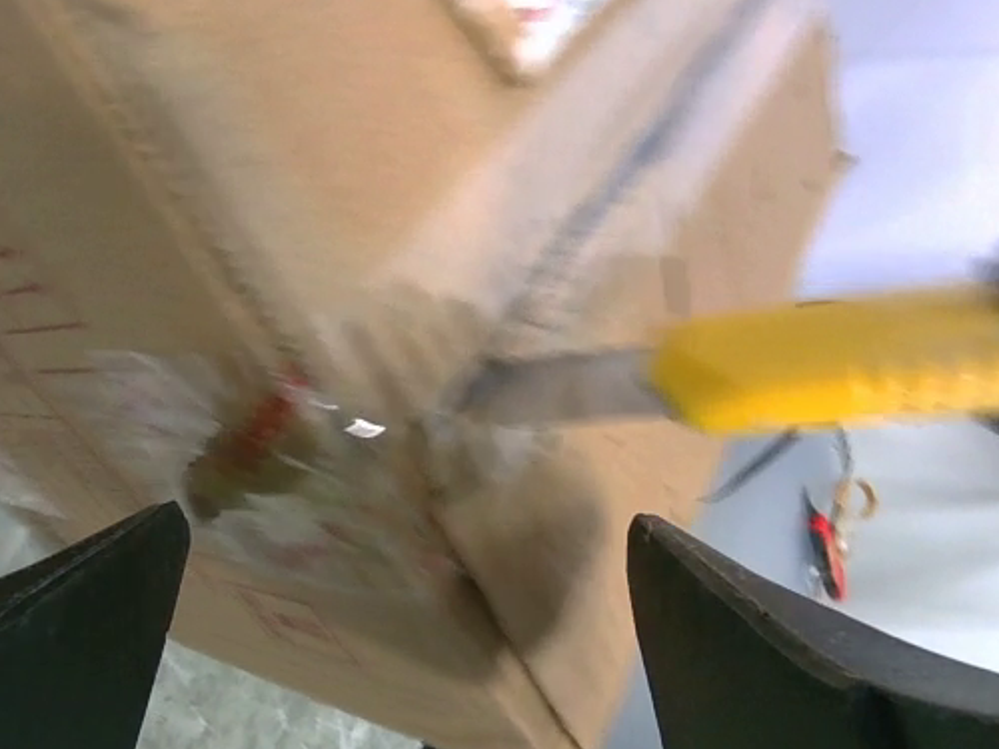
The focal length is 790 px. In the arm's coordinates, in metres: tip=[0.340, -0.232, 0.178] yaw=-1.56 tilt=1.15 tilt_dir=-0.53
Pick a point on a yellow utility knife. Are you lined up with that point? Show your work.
Yellow utility knife: at (918, 350)
Going straight down, the gripper lands at: (401, 527)
Gap right in the image: about 0.001 m
Gap up in the image: about 0.028 m
Image right, in the arm's axes = (cos(yaw), sin(yaw)) = (cos(-1.56), sin(-1.56)) = (0.011, -1.000)
Image up, in the arm's axes = (-sin(yaw), cos(yaw)) = (1.000, 0.011)
Move = gap right * image right + gap up * image up = 0.001 * (0.011, -1.000) + 0.028 * (1.000, 0.011) = (0.028, -0.001) m
Target = tip + move = (0.340, -0.232) + (0.028, -0.001) = (0.368, -0.233) m
Distance to move = sqrt(0.028^2 + (-0.001)^2) = 0.028 m
Lined up (within 0.02 m)? 0.028 >= 0.02, so no
